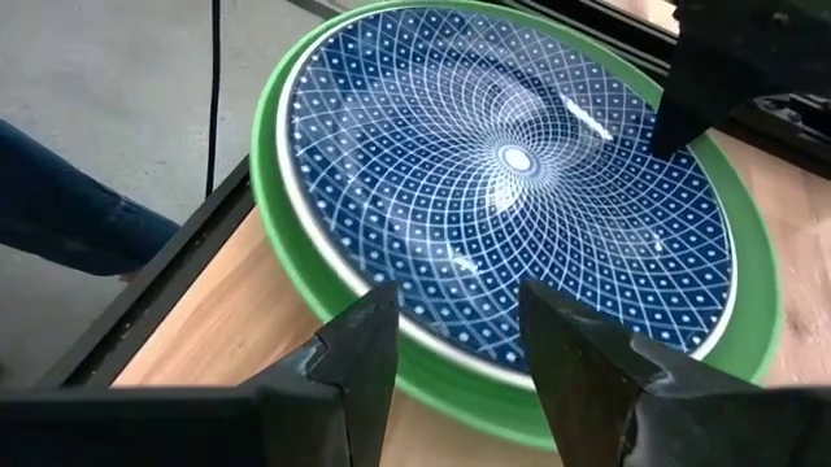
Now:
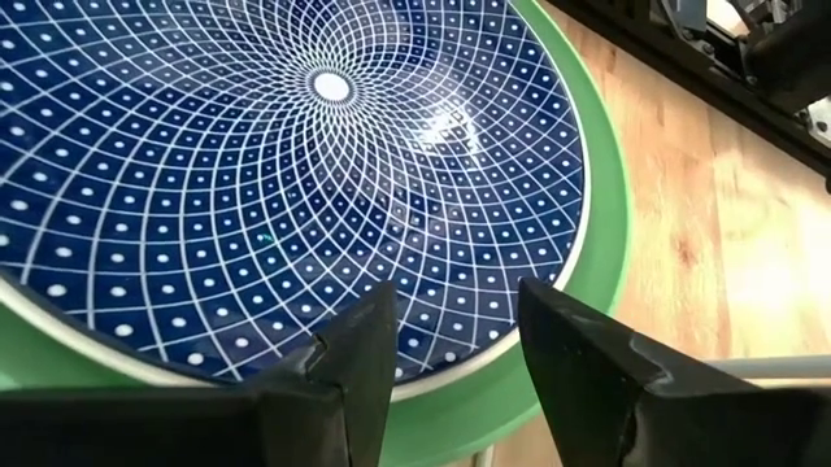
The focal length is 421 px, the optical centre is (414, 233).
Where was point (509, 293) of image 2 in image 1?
hidden
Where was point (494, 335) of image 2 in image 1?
hidden
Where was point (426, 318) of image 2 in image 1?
hidden
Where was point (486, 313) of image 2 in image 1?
hidden
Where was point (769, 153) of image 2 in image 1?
out of view
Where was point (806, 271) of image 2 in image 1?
out of view
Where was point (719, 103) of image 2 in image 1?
[816, 167]
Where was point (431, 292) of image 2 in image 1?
hidden
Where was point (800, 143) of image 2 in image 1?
out of view
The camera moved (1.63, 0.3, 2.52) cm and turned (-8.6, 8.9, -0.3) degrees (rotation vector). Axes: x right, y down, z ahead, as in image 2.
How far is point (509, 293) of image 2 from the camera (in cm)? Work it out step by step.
Same point in image 1: hidden, so can't triangulate
Estimated depth ≈ 14.5 cm
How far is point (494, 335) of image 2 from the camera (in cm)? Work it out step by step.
Same point in image 1: hidden, so can't triangulate
Estimated depth ≈ 13.4 cm
